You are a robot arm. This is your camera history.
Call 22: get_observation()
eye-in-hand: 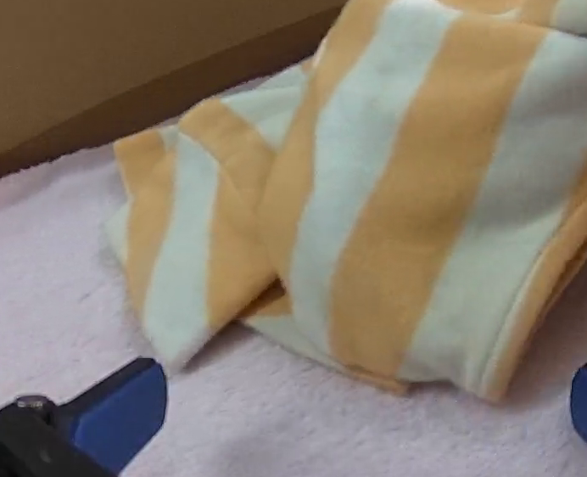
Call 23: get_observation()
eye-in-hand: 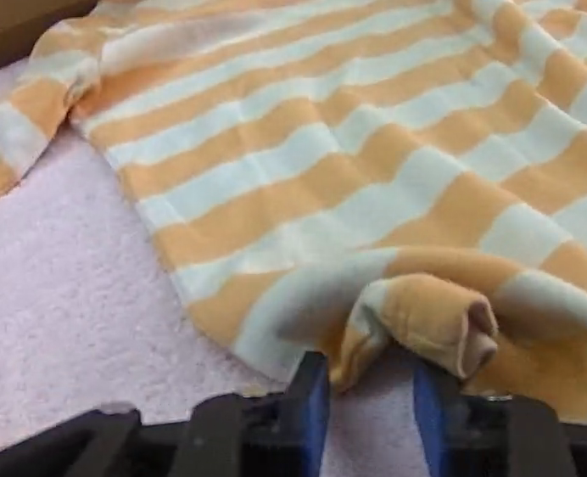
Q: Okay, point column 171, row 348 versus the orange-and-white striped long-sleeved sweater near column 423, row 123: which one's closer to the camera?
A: point column 171, row 348
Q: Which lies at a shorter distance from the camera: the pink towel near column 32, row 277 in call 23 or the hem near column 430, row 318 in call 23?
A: the hem
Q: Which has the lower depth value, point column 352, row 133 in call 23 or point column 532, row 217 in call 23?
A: point column 532, row 217 in call 23
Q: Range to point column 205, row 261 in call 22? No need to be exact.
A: approx. 20cm
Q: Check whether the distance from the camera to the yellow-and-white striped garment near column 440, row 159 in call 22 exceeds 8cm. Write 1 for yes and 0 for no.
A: 1
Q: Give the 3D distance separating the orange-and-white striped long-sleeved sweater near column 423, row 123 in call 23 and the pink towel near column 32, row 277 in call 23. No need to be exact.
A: approx. 18cm
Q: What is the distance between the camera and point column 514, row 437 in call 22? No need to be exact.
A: approx. 15cm
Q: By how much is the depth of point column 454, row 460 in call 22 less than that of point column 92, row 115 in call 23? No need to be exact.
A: 18cm
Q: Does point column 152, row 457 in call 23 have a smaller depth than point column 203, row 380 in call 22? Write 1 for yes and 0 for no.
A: 1
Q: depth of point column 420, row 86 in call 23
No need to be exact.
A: approx. 29cm
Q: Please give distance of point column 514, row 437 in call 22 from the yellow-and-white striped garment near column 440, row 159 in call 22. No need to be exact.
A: approx. 7cm
